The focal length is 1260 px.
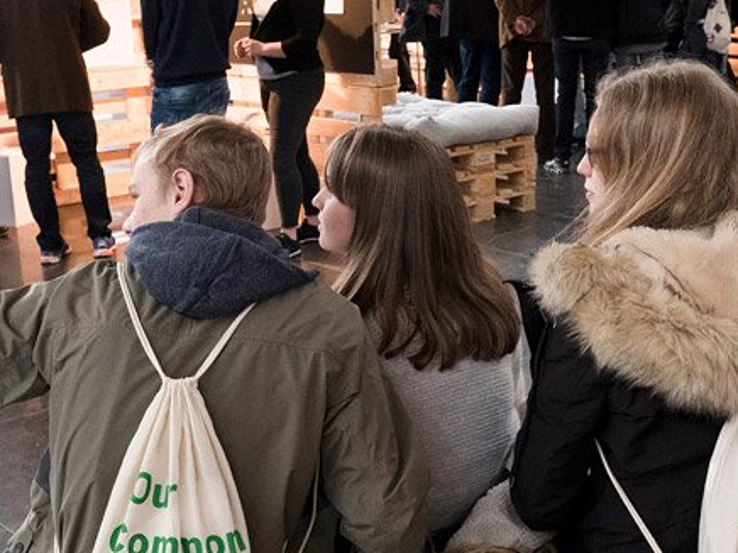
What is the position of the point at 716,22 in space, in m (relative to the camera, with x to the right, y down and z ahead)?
(2.39, -1.75, 8.92)

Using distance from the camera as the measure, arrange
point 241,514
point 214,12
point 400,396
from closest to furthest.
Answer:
1. point 241,514
2. point 400,396
3. point 214,12

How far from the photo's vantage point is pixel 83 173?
6.25m

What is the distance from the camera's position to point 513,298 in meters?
2.30

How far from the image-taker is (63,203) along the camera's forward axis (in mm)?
7579

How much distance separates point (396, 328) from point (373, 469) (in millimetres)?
357

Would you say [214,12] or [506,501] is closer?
[506,501]

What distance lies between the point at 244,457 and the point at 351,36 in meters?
5.00

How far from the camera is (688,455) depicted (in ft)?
6.25

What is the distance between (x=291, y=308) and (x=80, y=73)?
14.9 ft

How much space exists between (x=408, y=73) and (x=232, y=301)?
32.0ft

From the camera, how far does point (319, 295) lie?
1.87m

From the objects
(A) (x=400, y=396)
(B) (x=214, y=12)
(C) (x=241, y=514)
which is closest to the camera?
(C) (x=241, y=514)

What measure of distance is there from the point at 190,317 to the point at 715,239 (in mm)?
793

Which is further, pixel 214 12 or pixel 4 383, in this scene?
pixel 214 12

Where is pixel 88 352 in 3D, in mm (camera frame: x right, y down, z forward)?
(-411, 112, 1827)

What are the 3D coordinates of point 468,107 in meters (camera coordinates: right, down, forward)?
(0.55, -0.95, 7.18)

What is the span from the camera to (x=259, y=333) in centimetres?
180

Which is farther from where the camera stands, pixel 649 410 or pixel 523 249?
pixel 523 249

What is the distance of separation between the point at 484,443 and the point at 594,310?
490mm

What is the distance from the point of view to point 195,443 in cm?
173

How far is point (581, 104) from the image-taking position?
9.90m

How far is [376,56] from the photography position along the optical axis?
21.4 feet
